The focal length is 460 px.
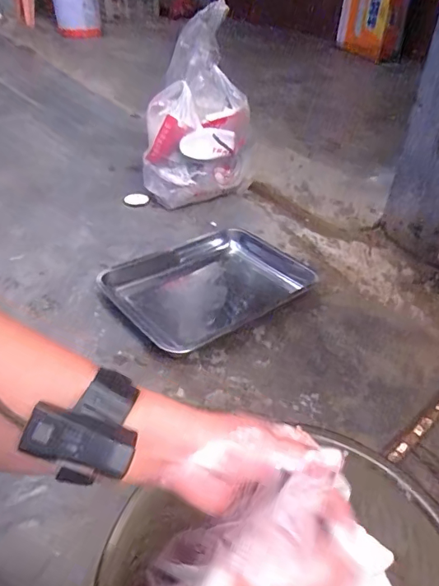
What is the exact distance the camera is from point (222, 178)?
1.173 m

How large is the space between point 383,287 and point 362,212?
0.301 meters

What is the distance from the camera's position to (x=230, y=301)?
956 mm

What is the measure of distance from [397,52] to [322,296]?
170.1 centimetres

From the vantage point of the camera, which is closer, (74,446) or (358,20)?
(74,446)

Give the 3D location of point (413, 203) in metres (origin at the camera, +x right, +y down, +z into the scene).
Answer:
(0.458, -0.212, 1.088)

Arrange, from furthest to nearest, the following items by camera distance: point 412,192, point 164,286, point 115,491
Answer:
point 412,192, point 164,286, point 115,491

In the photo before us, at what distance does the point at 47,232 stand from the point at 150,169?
0.292 metres

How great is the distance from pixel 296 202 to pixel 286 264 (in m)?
0.344

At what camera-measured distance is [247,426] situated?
0.370 metres

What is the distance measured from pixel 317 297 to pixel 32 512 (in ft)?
2.145

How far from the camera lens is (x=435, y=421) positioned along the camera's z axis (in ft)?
2.322

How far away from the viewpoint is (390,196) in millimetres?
1158

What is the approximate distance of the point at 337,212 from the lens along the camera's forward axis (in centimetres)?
124.3

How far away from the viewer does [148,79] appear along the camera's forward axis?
6.364 feet

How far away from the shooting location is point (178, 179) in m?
1.141

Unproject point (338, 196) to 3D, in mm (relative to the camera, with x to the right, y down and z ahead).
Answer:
(330, -267, 1271)

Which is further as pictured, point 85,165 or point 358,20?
point 358,20

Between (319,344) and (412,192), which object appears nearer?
(319,344)

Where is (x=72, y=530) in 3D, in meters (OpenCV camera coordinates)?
(-0.176, 0.284, 0.561)

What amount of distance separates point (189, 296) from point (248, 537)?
0.698 meters

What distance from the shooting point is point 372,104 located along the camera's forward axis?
5.362 feet

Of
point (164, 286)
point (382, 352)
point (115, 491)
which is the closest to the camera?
point (115, 491)
